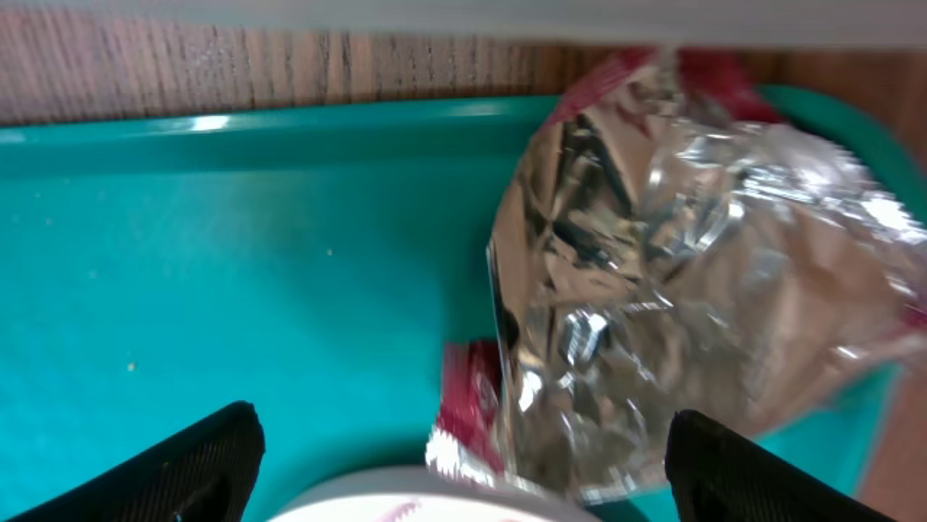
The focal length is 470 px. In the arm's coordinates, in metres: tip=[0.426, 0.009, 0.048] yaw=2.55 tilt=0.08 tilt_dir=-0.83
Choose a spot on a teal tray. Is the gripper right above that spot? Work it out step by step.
Teal tray: at (242, 261)
Spot straight below the gripper: (468, 357)
Gap right in the image ≈ -0.072 m
Gap up in the image ≈ 0.009 m
Image right, in the arm's axes = (cos(yaw), sin(yaw)) = (cos(2.55), sin(2.55)) = (-0.830, 0.558)
Image up, in the arm's axes = (-sin(yaw), cos(yaw)) = (-0.558, -0.830)
Move = gap right × image right + gap up × image up = -0.072 × (-0.830, 0.558) + 0.009 × (-0.558, -0.830) = (0.055, -0.048) m
Goal = tip + move = (0.426, 0.009) + (0.055, -0.048) = (0.481, -0.039) m
Length of the move = √(0.055² + (-0.048)²) = 0.073 m
Lined up (within 0.02 m)? 0.073 ≥ 0.02, so no
